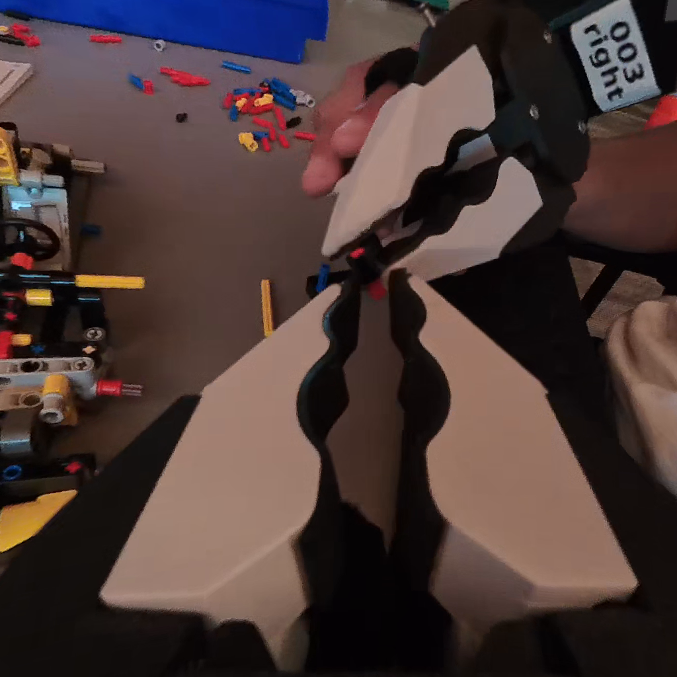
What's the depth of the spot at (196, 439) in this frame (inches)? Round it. 3
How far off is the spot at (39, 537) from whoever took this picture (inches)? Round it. 3
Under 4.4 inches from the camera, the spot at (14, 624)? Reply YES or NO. YES
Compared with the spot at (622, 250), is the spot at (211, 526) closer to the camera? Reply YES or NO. YES
